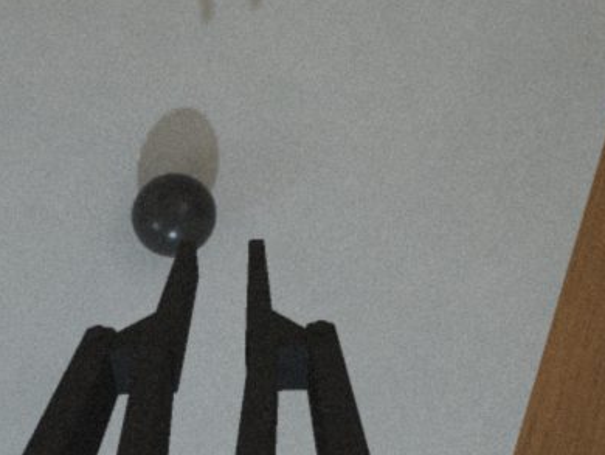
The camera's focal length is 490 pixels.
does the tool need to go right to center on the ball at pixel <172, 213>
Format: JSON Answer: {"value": false}
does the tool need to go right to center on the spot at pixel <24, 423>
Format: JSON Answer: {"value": false}
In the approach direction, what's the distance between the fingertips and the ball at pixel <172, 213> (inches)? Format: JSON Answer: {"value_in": 2.2}
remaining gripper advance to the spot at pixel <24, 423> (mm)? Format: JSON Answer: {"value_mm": 31}
